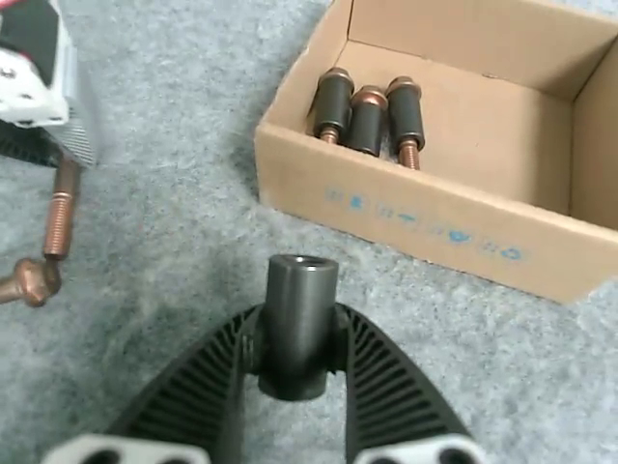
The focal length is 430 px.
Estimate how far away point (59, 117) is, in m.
0.169
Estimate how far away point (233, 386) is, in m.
0.094
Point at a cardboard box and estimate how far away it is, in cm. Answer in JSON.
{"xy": [509, 203], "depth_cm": 15.9}
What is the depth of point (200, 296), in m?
0.183
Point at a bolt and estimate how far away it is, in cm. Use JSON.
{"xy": [407, 130], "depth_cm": 22.2}
